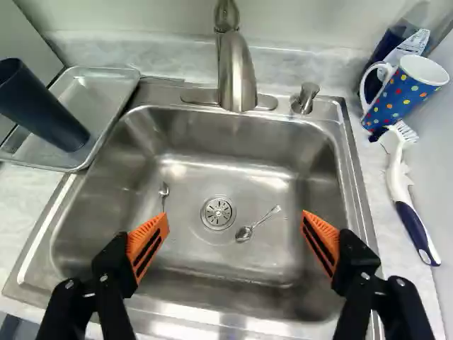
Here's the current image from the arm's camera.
For the drain, the width is 107 millimetres.
The depth at the faucet is 193 millimetres.
When the dish brush and the drain are compared by distance to the camera, the closer is the dish brush.
The distance from the dish brush to the metal tray is 641 millimetres.
A string stretched from the faucet to the dark blue cup would measure 317 millimetres.
